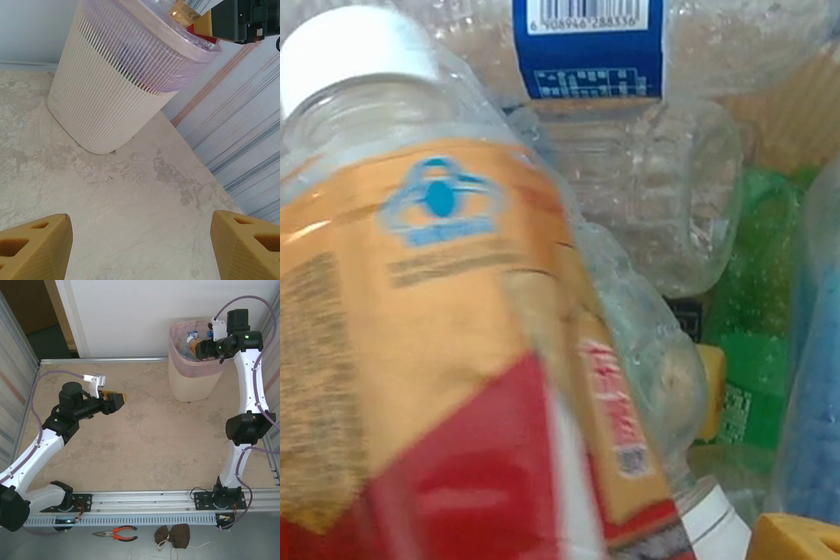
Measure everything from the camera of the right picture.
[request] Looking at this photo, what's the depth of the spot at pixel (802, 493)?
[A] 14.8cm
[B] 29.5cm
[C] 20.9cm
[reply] A
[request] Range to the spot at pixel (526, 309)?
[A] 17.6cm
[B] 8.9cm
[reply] B
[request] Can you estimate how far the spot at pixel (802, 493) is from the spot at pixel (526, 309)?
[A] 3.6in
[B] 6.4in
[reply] A
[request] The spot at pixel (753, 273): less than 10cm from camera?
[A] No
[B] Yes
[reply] A
